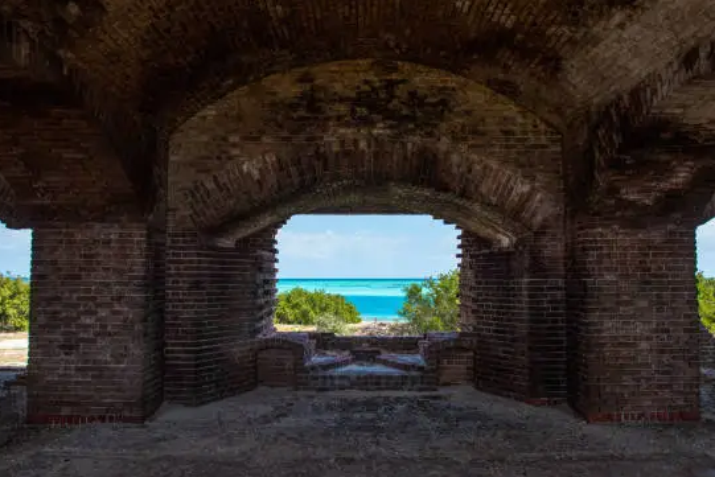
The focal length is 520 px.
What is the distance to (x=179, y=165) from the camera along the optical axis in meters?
5.84

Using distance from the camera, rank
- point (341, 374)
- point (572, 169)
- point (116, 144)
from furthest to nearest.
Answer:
point (341, 374) > point (572, 169) > point (116, 144)

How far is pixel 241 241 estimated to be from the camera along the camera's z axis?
6.89m

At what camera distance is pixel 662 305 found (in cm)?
538

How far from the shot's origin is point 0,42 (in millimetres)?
3386

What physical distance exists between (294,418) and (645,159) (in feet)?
14.2

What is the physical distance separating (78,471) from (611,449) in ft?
14.4

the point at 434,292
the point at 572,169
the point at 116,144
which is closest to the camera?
the point at 116,144

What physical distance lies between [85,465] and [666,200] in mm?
5805

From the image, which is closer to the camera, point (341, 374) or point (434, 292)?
point (341, 374)

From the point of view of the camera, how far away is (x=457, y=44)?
5.15 m

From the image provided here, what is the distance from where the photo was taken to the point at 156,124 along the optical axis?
5.59m

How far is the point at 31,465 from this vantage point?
420 cm

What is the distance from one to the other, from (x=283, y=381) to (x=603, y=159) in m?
4.74

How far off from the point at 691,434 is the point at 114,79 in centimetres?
626

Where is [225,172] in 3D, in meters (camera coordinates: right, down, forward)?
(-1.45, -0.73, 5.79)

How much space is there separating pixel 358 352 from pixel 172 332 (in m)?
3.28

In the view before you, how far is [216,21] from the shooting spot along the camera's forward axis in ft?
15.3

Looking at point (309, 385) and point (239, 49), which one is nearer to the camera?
point (239, 49)

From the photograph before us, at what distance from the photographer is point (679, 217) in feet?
17.6

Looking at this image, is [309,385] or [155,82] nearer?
[155,82]

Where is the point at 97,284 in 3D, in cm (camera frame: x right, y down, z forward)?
(-264, 47, 536)

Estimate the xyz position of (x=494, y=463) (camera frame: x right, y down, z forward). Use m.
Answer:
(1.12, 1.83, 4.21)
